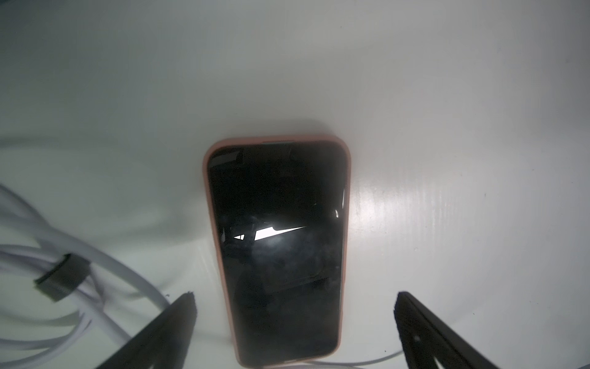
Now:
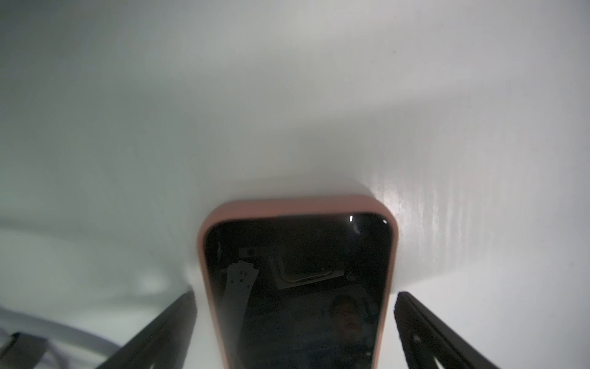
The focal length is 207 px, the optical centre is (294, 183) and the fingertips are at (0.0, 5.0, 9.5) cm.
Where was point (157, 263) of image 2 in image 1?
[169, 196]
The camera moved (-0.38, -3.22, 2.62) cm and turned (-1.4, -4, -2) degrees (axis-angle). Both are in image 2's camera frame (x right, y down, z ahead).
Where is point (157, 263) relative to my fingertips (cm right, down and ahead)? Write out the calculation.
Match in image 1: (169, 196)
Lens distortion: small
Corrected for the turn = (169, 196) rotated by (1.4, 4, 2) degrees = (188, 187)
Disparity in y = 187 - 263 = -76 px
Pixels from centre = 187 - 183 = 4 px
Depth = (focal length × move down - pixels from centre × move ahead) / disparity = (207 × (-3.22) - 4 × 2.62) / (-76) = (-666.54 - 10.48) / (-76) = -677.02 / (-76) = 8.9 cm
Right of the camera = (x - centre x) × depth / focal length = (157 - 294) × 8.9 / 207 = -5.9 cm
Down from the camera = (y - centre y) × depth / focal length = (263 - 183) × 8.9 / 207 = 3.4 cm
Offset = (right, down, depth) - fingertips = (-5.9, 3.4, 8.9) - (0.0, 5.0, 9.5) = (-5.9, -1.6, -0.6) cm
Between the fingers? no
